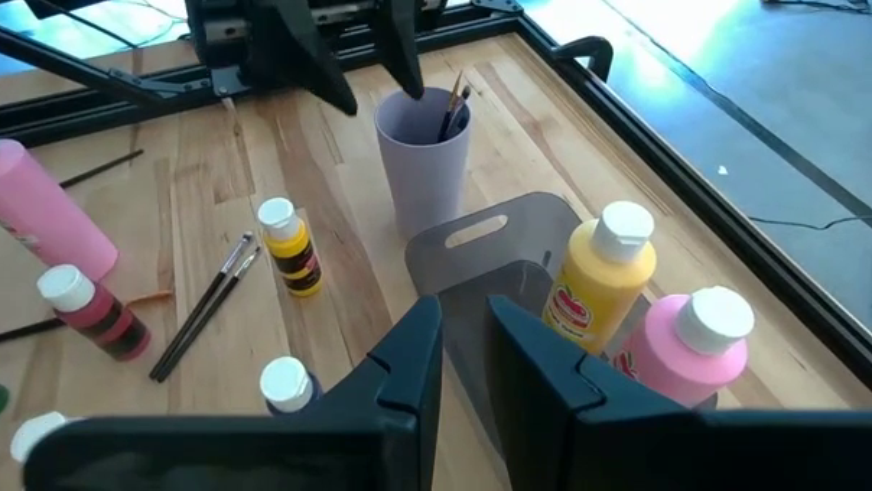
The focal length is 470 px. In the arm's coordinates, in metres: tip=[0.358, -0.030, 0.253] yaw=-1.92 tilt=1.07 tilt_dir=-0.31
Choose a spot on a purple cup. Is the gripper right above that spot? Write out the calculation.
Purple cup: at (425, 153)
Spot straight below the gripper: below the image
Gap right in the image ≈ -0.020 m
Gap up in the image ≈ 0.209 m
Image right, in the arm's axes = (cos(yaw), sin(yaw)) = (cos(-1.92), sin(-1.92)) = (-0.342, -0.940)
Image up, in the arm's axes = (-sin(yaw), cos(yaw)) = (0.940, -0.342)
Move = gap right × image right + gap up × image up = -0.020 × (-0.342, -0.940) + 0.209 × (0.940, -0.342) = (0.203, -0.053) m
Goal = tip + move = (0.358, -0.030) + (0.203, -0.053) = (0.561, -0.083) m
Length of the move = √(0.203² + (-0.053)²) = 0.210 m
Lined up (within 0.02 m)? 0.210 ≥ 0.02, so no
